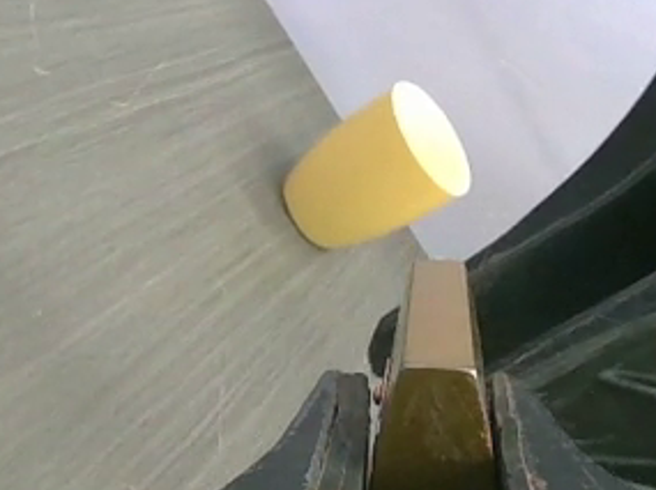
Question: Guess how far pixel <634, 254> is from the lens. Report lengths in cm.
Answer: 21.4 cm

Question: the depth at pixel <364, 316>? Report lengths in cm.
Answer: 61.3 cm

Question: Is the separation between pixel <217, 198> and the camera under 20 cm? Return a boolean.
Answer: false

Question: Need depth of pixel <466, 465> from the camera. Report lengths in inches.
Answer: 4.3 in

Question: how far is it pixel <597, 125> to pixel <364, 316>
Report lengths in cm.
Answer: 24.6 cm

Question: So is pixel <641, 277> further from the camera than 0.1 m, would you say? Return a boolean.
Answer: true

